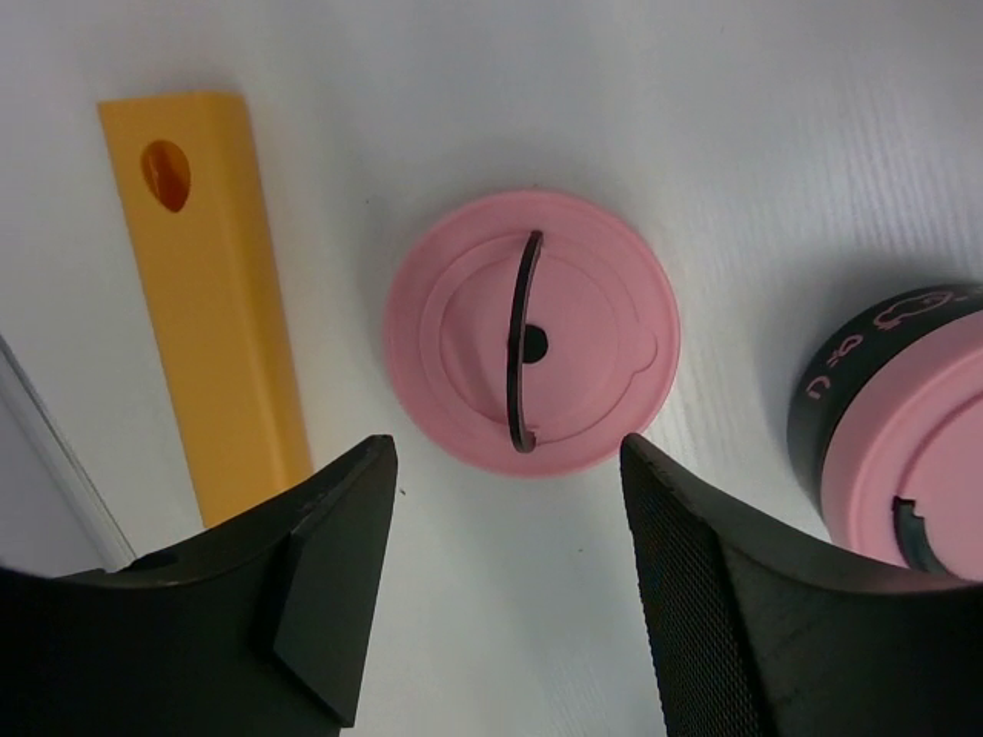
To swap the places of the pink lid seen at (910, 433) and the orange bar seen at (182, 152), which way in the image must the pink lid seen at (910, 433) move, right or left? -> left
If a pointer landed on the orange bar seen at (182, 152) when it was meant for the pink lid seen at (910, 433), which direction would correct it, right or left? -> right
